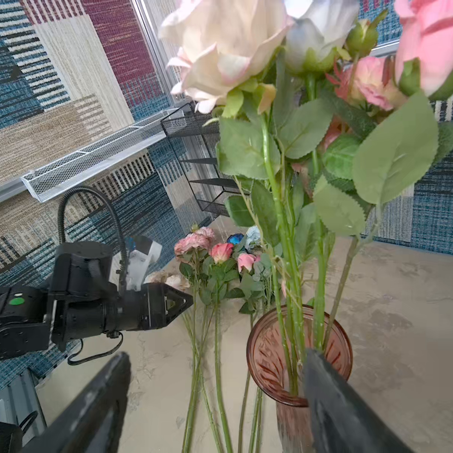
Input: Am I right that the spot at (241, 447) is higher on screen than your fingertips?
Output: nope
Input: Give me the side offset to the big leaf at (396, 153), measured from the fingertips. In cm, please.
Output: right 11.5 cm
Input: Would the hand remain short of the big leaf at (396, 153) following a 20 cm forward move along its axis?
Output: nope
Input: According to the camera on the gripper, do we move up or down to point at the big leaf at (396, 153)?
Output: up
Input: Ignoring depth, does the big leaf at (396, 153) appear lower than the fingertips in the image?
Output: nope
